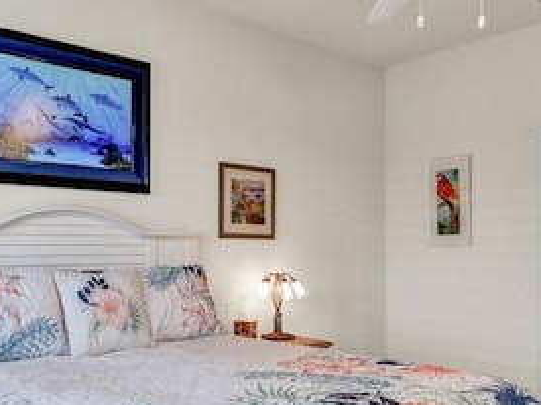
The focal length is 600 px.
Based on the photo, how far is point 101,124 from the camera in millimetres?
3394

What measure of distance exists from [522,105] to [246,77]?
78.2 inches

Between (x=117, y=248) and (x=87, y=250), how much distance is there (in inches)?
7.2

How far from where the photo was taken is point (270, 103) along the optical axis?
4.43 m

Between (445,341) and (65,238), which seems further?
(445,341)

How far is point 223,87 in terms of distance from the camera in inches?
162

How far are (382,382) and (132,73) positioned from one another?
2.36m

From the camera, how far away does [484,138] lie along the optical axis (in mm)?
4734

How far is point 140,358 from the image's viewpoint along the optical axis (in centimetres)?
249

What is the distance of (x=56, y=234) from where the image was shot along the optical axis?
311cm

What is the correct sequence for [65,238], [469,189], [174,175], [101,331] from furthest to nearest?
[469,189]
[174,175]
[65,238]
[101,331]

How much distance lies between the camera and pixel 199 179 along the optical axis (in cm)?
393

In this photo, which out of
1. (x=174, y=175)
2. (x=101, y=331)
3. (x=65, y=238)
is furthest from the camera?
(x=174, y=175)

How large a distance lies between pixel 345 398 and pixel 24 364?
131 cm

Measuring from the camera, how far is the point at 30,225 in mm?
3026

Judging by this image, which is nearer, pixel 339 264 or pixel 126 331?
pixel 126 331

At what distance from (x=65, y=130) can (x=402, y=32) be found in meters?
2.55

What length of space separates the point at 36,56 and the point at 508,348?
371 centimetres

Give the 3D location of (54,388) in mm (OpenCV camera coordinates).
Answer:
(-722, 619, 1912)

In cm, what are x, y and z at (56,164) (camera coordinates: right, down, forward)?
(-115, -20, 319)

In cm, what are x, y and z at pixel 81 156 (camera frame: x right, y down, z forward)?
(-105, -25, 331)

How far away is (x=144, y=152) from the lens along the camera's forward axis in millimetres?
3585

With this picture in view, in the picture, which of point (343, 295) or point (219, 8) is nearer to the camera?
point (219, 8)
